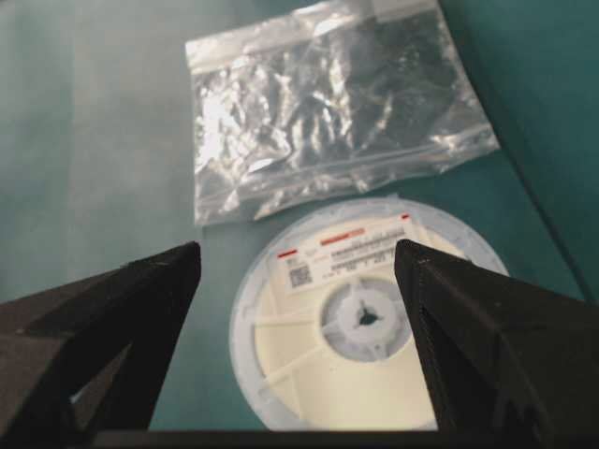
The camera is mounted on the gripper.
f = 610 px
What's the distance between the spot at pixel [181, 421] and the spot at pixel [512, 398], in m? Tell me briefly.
distance from the spot at pixel [181, 421] to the spot at pixel [512, 398] is roughly 0.331 metres
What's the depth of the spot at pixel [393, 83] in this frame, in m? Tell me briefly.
The z-distance from the camera to the spot at pixel [393, 83] is 0.484 metres.
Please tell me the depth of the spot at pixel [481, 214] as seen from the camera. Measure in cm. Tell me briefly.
From the lens, the spot at pixel [481, 214] is about 40.8 centimetres away.
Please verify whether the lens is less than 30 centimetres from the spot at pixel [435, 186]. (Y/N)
N.
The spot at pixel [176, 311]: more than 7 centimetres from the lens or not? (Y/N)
Y.
